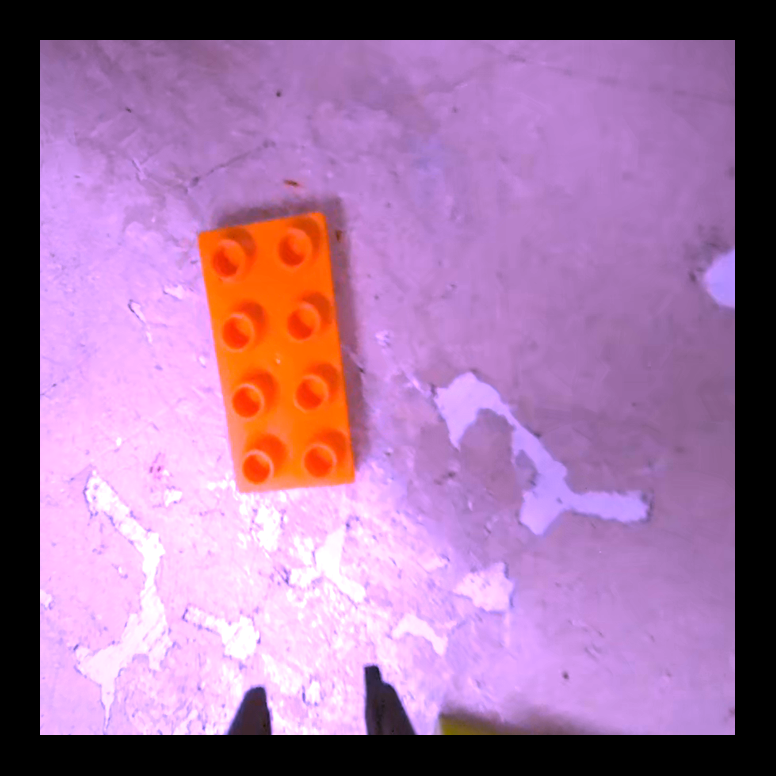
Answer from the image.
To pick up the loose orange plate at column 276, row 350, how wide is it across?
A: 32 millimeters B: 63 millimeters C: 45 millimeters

A

